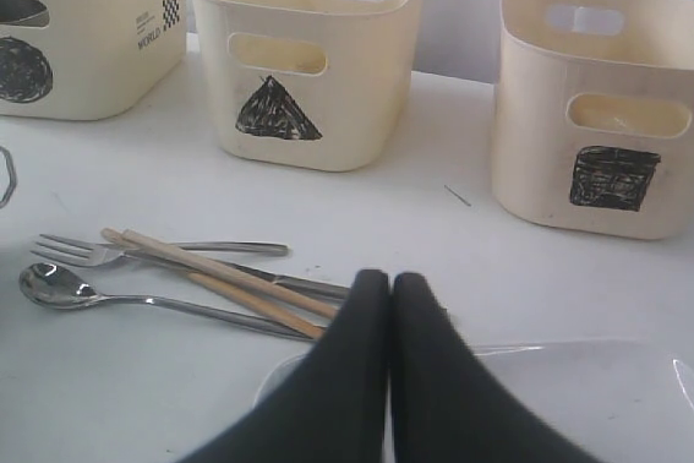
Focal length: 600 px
to get centred horizontally in the frame, the fork at pixel (x=66, y=251) needs to go right.
The vertical direction in the picture that takes the fork at pixel (x=66, y=251) to the large white plate at pixel (x=621, y=398) is down.
For the fork at pixel (x=66, y=251) to get to the large white plate at pixel (x=621, y=398), it must be dragged across the image to the right.
